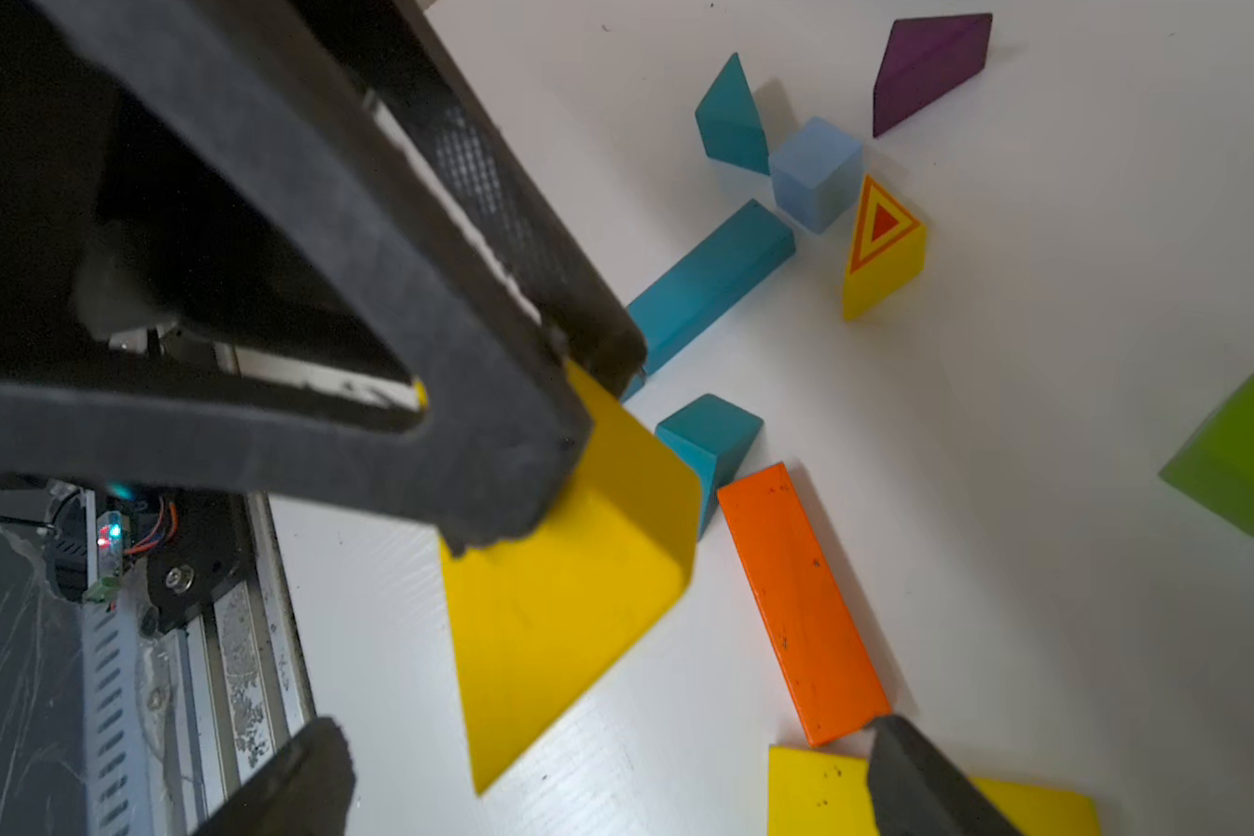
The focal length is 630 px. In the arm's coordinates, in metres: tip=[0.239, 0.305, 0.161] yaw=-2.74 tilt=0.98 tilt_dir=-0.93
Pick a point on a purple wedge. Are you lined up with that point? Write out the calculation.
Purple wedge: at (931, 72)
Going straight down, the gripper lands at: (598, 758)
Offset right in the picture: about 0.115 m
Offset up in the picture: about 0.261 m
Picture right, in the arm's axes = (cos(yaw), sin(yaw)) = (cos(-2.74), sin(-2.74)) = (-0.920, -0.391)
Picture up, in the arm's axes = (-sin(yaw), cos(yaw)) = (0.391, -0.920)
Move = offset right * picture right + offset up * picture up = 0.115 * (-0.920, -0.391) + 0.261 * (0.391, -0.920) = (-0.004, -0.285) m
New position = tip + move = (0.239, 0.305) + (-0.004, -0.285) = (0.235, 0.020) m
Distance to move = sqrt((-0.004)^2 + (-0.285)^2) = 0.285 m
Lined up (within 0.02 m)? 0.285 >= 0.02, so no
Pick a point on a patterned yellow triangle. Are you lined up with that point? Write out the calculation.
Patterned yellow triangle: at (881, 244)
Going straight down, the gripper lands at: (598, 758)
Offset right in the picture: about 0.077 m
Offset up in the picture: about 0.171 m
Picture right, in the arm's axes = (cos(yaw), sin(yaw)) = (cos(-2.74), sin(-2.74)) = (-0.920, -0.391)
Picture up, in the arm's axes = (-sin(yaw), cos(yaw)) = (0.391, -0.920)
Move = offset right * picture right + offset up * picture up = 0.077 * (-0.920, -0.391) + 0.171 * (0.391, -0.920) = (-0.004, -0.187) m
New position = tip + move = (0.239, 0.305) + (-0.004, -0.187) = (0.235, 0.118) m
Distance to move = sqrt((-0.004)^2 + (-0.187)^2) = 0.187 m
Lined up (within 0.02 m)? 0.187 >= 0.02, so no
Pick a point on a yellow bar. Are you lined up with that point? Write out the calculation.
Yellow bar: at (822, 810)
Going straight down, the gripper lands at: (598, 758)
Offset right in the picture: about 0.026 m
Offset up in the picture: about -0.014 m
Picture right, in the arm's axes = (cos(yaw), sin(yaw)) = (cos(-2.74), sin(-2.74)) = (-0.920, -0.391)
Picture up, in the arm's axes = (-sin(yaw), cos(yaw)) = (0.391, -0.920)
Move = offset right * picture right + offset up * picture up = 0.026 * (-0.920, -0.391) + (-0.014) * (0.391, -0.920) = (-0.029, 0.003) m
New position = tip + move = (0.239, 0.305) + (-0.029, 0.003) = (0.210, 0.308) m
Distance to move = sqrt((-0.029)^2 + 0.003^2) = 0.029 m
Lined up (within 0.02 m)? 0.029 >= 0.02, so no
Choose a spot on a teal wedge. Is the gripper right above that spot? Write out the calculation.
Teal wedge: at (732, 117)
Going straight down, the gripper lands at: (598, 758)
Offset right in the picture: about 0.025 m
Offset up in the picture: about 0.258 m
Picture right, in the arm's axes = (cos(yaw), sin(yaw)) = (cos(-2.74), sin(-2.74)) = (-0.920, -0.391)
Picture up, in the arm's axes = (-sin(yaw), cos(yaw)) = (0.391, -0.920)
Move = offset right * picture right + offset up * picture up = 0.025 * (-0.920, -0.391) + 0.258 * (0.391, -0.920) = (0.078, -0.247) m
New position = tip + move = (0.239, 0.305) + (0.078, -0.247) = (0.317, 0.058) m
Distance to move = sqrt(0.078^2 + (-0.247)^2) = 0.259 m
Lined up (within 0.02 m)? 0.259 >= 0.02, so no
